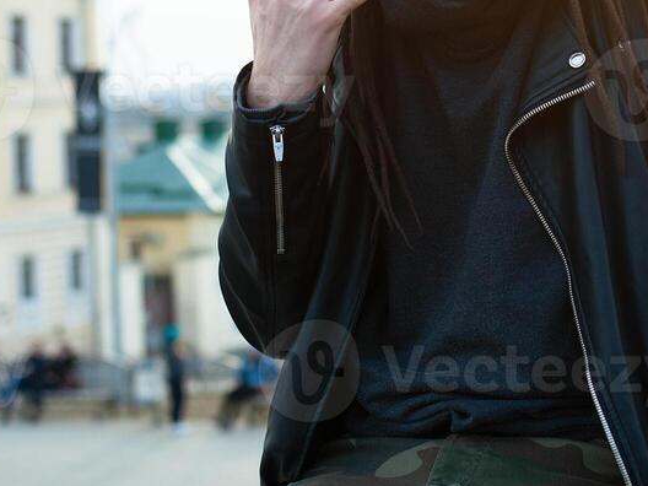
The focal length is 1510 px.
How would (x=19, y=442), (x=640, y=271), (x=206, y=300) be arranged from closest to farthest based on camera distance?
(x=640, y=271) → (x=19, y=442) → (x=206, y=300)

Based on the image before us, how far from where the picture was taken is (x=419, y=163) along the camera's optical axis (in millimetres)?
2265

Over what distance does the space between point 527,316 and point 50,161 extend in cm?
3740

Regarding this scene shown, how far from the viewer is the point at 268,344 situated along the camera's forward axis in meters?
2.43

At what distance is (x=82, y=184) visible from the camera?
71.5ft

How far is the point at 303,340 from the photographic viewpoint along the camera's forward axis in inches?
92.1

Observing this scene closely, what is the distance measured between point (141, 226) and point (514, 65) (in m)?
29.3

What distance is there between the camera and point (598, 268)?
2081mm

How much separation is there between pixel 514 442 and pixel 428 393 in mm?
154

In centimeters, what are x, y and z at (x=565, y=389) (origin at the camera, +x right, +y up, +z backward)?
(34, -21, -217)

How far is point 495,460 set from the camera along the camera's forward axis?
2.17 m

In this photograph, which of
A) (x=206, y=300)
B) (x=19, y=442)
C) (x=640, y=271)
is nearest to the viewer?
(x=640, y=271)

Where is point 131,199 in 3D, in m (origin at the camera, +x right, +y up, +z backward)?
(-3.80, 0.88, -30.20)

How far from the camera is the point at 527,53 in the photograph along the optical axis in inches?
86.2

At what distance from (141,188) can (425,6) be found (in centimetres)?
2786

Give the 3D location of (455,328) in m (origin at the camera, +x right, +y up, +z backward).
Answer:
(0.19, -0.12, -2.20)

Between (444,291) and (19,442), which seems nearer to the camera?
(444,291)

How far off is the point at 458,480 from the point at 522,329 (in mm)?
230

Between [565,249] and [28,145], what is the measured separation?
3698 centimetres

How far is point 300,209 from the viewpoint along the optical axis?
226 centimetres

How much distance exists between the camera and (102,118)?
21439 millimetres

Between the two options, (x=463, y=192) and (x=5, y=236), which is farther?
(x=5, y=236)

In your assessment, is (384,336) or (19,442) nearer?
(384,336)
